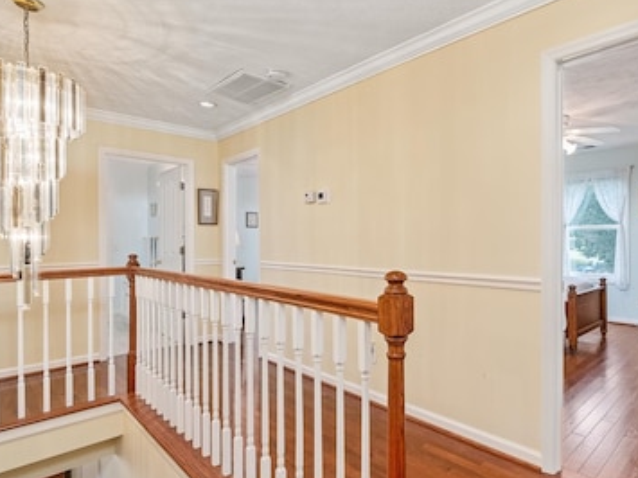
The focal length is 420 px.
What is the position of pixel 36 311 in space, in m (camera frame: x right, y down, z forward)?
(-2.39, 0.65, 4.32)

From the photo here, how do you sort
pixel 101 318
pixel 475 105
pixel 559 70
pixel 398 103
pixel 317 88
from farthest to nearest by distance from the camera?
pixel 101 318, pixel 317 88, pixel 398 103, pixel 475 105, pixel 559 70

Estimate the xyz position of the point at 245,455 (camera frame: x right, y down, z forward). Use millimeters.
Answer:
(-295, 961, 1958)

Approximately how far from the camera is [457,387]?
2441 millimetres

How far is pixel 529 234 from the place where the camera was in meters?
2.06

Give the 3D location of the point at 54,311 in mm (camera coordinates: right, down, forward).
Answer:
(-2296, 667, 4406)

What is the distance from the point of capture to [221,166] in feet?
17.3

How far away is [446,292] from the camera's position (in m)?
2.53

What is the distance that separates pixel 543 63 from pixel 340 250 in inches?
78.8

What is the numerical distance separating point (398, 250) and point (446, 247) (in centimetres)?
43

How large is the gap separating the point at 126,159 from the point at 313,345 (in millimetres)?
3948

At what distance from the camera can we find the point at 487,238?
2.28 metres

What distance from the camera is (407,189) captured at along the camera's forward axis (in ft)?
9.21

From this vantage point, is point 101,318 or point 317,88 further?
point 101,318

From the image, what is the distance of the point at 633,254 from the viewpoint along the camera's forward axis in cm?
518

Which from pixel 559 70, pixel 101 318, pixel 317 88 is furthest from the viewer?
pixel 101 318

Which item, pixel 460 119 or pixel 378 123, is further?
pixel 378 123

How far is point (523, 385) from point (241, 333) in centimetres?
148

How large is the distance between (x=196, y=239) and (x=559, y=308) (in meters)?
4.03

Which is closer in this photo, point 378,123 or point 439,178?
point 439,178

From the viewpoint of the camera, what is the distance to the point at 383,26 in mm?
2578

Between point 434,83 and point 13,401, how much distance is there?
11.8 ft

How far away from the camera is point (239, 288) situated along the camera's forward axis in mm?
1938
